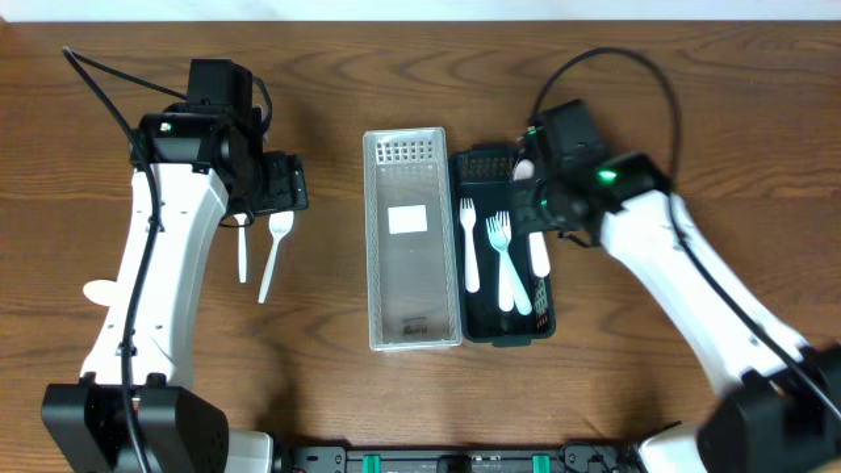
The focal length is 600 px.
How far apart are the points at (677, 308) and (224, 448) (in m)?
0.387
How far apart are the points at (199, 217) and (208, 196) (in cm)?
2.0
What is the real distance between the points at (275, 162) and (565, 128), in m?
0.321
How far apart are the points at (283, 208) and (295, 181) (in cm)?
3.8
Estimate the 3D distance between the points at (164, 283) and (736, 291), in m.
0.431
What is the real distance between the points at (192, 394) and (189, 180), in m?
0.167
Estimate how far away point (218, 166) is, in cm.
50.3
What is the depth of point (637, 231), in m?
0.508
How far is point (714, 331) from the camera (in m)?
0.449
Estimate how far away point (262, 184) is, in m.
0.654
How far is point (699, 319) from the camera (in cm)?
46.2
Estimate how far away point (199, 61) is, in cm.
56.8
